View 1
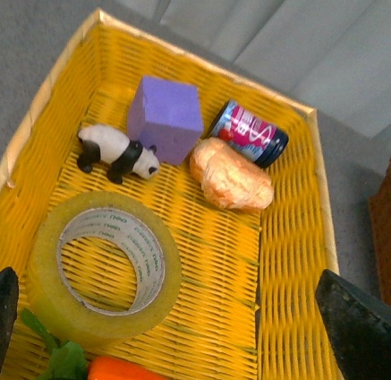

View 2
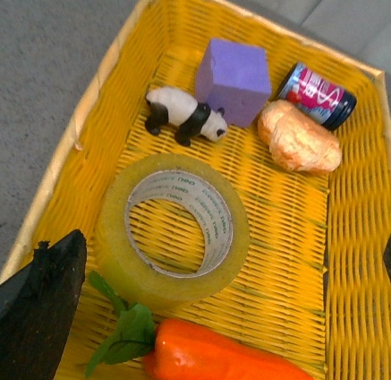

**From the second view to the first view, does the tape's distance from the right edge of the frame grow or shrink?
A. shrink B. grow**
B

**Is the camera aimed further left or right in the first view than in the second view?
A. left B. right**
B

